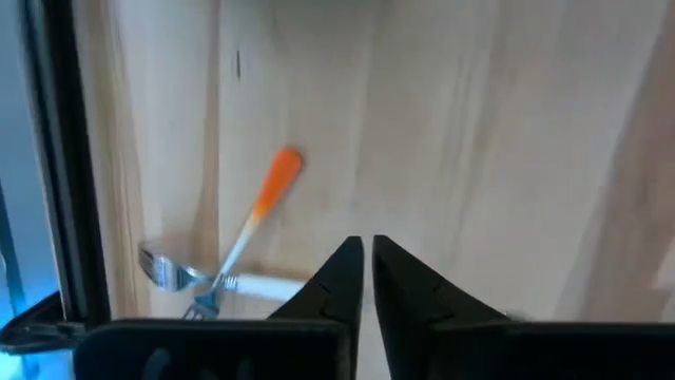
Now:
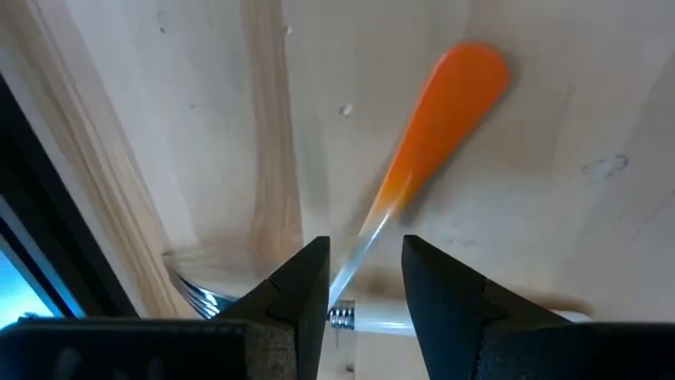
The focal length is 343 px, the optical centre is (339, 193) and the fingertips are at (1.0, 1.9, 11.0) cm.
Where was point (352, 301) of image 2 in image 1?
[238, 274]
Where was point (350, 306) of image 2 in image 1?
[236, 277]
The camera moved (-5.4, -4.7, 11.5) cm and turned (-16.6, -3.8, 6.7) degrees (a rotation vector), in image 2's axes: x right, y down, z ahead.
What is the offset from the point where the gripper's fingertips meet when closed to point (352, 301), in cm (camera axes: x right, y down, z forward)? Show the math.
In image 1: (238, 274)
Lens distortion: small
With the camera's turn undone = (238, 274) rotated by (16.6, 3.8, -6.7) degrees = (269, 182)
Disparity in y = 182 - 301 = -119 px
Pixels from centre = 182 - 193 = -11 px
Depth = (focal length * move down - pixels from centre * move ahead) / disparity = (343 * (-4.7) - (-11) * 11.5) / (-119) = (-1612.1 - (-126.5)) / (-119) = -1485.6 / (-119) = 12.5 cm
Right of the camera = (x - centre x) * depth / focal length = (352 - 339) * 12.5 / 343 = 0.5 cm
Down from the camera = (y - centre y) * depth / focal length = (301 - 193) * 12.5 / 343 = 3.9 cm
From the fingertips = (right, down, depth) - fingertips = (0.5, 3.9, 12.5) - (1.0, 1.9, 11.0) = (-0.5, 2.0, 1.5) cm
Between the fingers? no
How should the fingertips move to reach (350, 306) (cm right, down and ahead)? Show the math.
In image 1: (236, 277)
Lens distortion: small
With the camera's turn undone = (236, 277) rotated by (16.6, 3.8, -6.7) degrees = (268, 185)
Disparity in y = 185 - 306 = -121 px
Pixels from centre = 185 - 193 = -8 px
Depth = (focal length * move down - pixels from centre * move ahead) / disparity = (343 * (-4.7) - (-8) * 11.5) / (-121) = (-1612.1 - (-92)) / (-121) = -1520.1 / (-121) = 12.6 cm
Right of the camera = (x - centre x) * depth / focal length = (350 - 339) * 12.6 / 343 = 0.4 cm
Down from the camera = (y - centre y) * depth / focal length = (306 - 193) * 12.6 / 343 = 4.2 cm
From the fingertips = (right, down, depth) - fingertips = (0.4, 4.2, 12.6) - (1.0, 1.9, 11.0) = (-0.6, 2.3, 1.6) cm
Between the fingers? no
